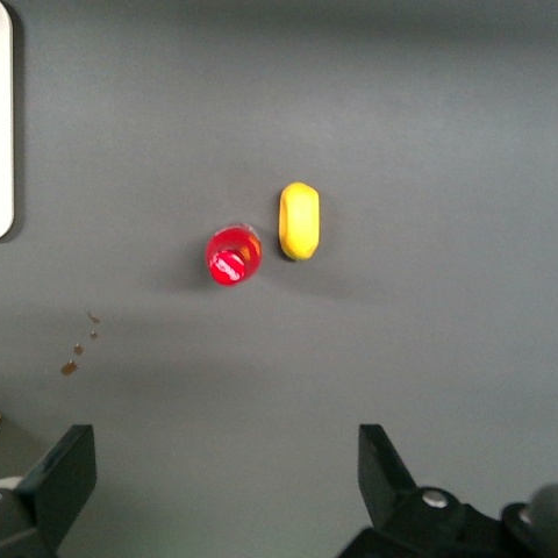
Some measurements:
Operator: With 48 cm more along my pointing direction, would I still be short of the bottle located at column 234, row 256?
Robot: nope
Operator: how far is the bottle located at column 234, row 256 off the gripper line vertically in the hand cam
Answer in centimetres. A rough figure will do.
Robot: up: 5 cm
